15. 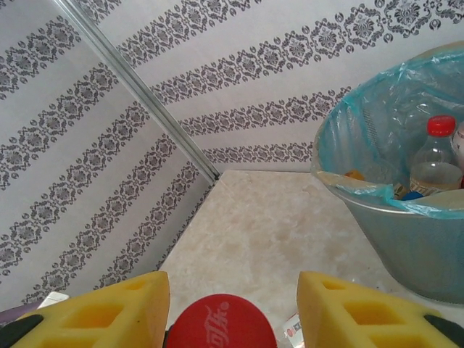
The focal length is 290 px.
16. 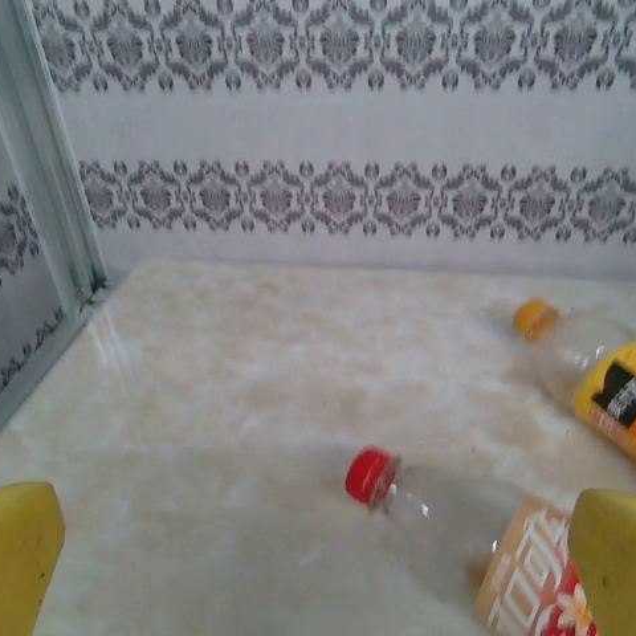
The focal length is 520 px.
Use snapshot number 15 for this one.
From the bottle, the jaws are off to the left as seen in the photo.
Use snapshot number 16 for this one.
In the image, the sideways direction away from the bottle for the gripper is left.
